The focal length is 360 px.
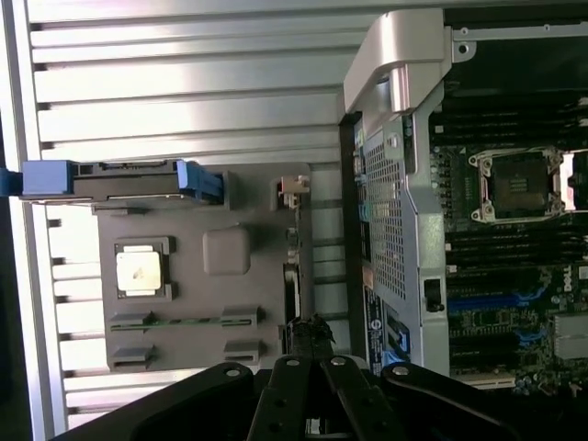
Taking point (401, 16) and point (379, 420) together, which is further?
point (401, 16)

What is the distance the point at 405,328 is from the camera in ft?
0.79

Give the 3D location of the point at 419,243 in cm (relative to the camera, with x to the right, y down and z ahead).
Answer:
(7.4, 1.1, 21.2)

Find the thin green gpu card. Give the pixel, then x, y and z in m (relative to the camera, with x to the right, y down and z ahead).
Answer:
[289, 276], at (-0.003, 0.043, 0.303)

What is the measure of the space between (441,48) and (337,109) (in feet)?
0.54

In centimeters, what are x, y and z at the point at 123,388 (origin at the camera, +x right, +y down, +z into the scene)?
(-18.1, 17.4, 38.2)

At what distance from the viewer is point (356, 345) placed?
14.55 inches

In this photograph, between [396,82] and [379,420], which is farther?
[396,82]

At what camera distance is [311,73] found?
0.37 meters

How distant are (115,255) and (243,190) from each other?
0.477 ft

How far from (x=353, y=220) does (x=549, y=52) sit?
0.20m

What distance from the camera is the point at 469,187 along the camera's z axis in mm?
363

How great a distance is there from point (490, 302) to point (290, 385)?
33.4 cm

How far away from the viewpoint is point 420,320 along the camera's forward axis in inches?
8.48

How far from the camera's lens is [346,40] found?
37.2cm

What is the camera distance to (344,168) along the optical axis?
36.0cm

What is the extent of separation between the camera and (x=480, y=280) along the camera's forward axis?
0.37 metres
